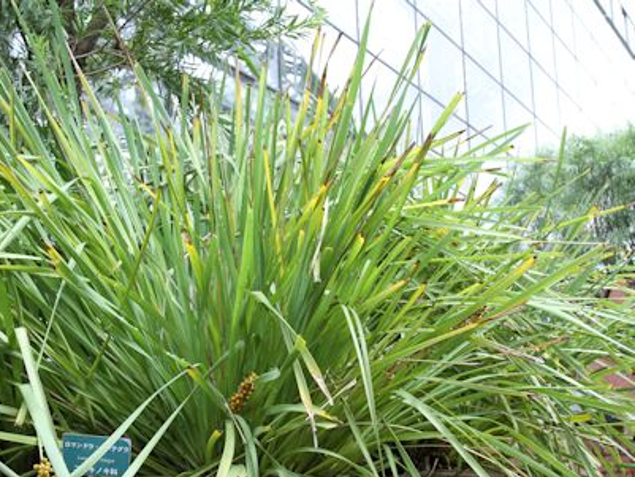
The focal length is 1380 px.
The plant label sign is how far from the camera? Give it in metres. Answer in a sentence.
It's 1.95 meters away.
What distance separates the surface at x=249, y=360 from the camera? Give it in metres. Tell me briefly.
Depth: 2.19 meters.
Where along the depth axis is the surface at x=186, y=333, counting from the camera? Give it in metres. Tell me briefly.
2.18 meters from the camera.
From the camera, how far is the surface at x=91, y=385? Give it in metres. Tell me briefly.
Approximately 2.19 meters.
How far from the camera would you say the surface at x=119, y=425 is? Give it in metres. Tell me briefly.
Maybe 2.23 meters.
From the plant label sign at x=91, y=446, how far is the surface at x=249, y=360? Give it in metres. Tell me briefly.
Close to 0.34 meters.
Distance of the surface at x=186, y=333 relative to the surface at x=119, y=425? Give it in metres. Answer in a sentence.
The distance is about 0.19 meters.
